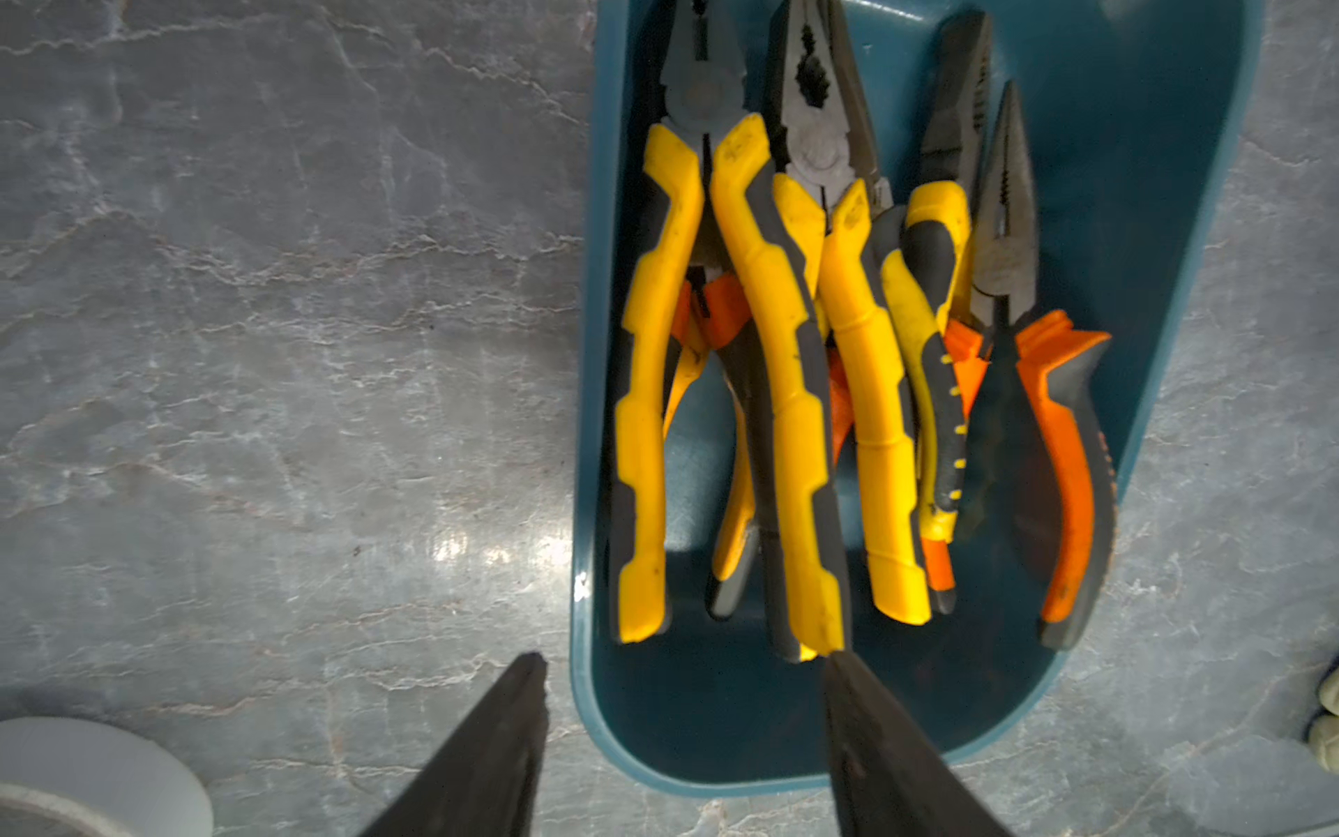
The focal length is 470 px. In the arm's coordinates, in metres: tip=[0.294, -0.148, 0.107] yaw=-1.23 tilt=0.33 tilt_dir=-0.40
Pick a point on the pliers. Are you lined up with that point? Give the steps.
Pliers: pixel (782, 390)
Spot straight below the gripper: (655, 608)
Error right in the image ≈ 0.035 m
Error up in the image ≈ 0.048 m
Image right, in the arm's axes = (cos(yaw), sin(yaw)) = (cos(-1.23), sin(-1.23)) = (0.334, -0.942)
Image up, in the arm's axes = (-sin(yaw), cos(yaw)) = (0.942, 0.334)
Move = error right * image right + error up * image up = 0.035 * (0.334, -0.942) + 0.048 * (0.942, 0.334) = (0.057, -0.017) m
New position = tip + move = (0.294, -0.148) + (0.057, -0.017) = (0.351, -0.165) m
Length of the move = sqrt(0.057^2 + (-0.017)^2) = 0.059 m
Lined up (within 0.02 m)? 0.059 >= 0.02, so no
